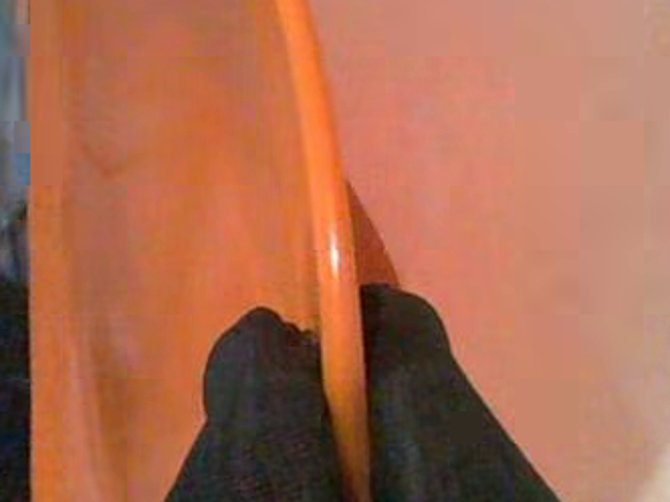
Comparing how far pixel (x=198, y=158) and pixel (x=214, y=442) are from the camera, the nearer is pixel (x=214, y=442).
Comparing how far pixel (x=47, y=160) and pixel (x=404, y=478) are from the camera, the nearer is pixel (x=404, y=478).
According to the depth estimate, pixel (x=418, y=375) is 74 millimetres from the camera.
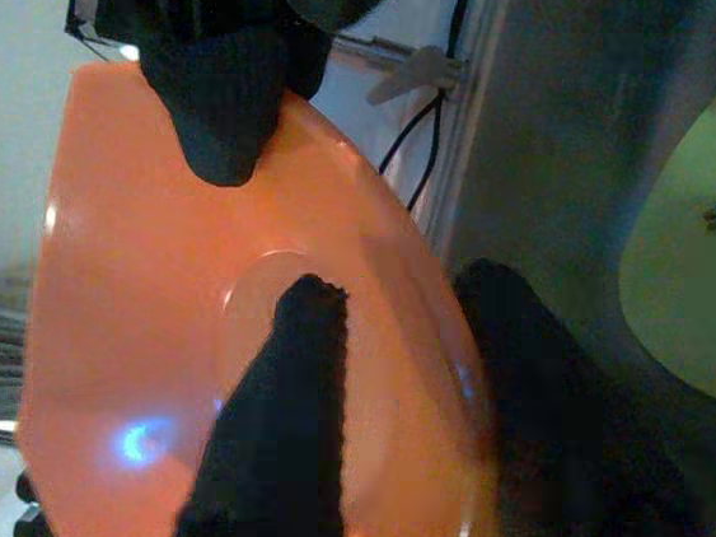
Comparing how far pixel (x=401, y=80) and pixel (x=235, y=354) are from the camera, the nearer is pixel (x=235, y=354).
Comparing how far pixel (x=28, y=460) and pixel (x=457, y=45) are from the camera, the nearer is pixel (x=28, y=460).
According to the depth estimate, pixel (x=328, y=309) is 85 millimetres from the camera.
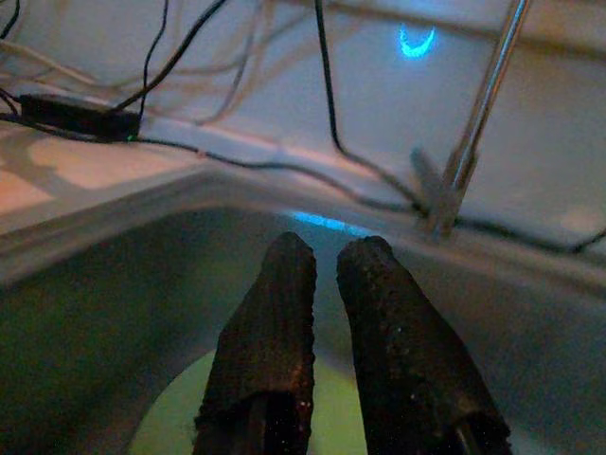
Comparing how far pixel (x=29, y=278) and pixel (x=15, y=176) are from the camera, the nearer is pixel (x=29, y=278).
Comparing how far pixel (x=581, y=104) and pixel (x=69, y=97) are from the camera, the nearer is pixel (x=581, y=104).
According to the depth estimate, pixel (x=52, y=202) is 279 millimetres from the camera.
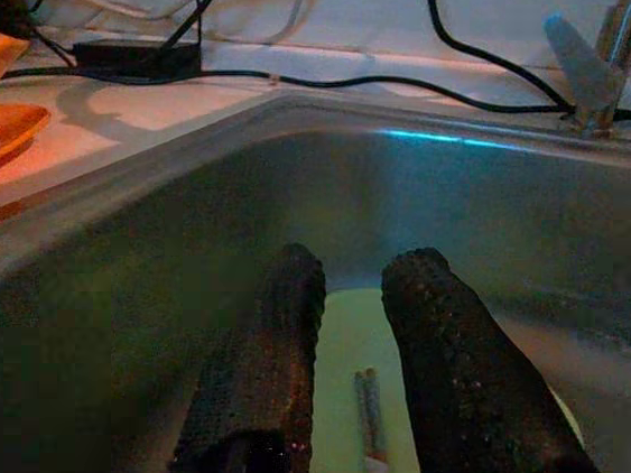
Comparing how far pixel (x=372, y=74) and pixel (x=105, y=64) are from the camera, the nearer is pixel (x=372, y=74).
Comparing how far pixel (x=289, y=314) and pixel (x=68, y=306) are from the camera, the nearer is pixel (x=289, y=314).
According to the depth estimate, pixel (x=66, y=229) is 209 millimetres from the camera.
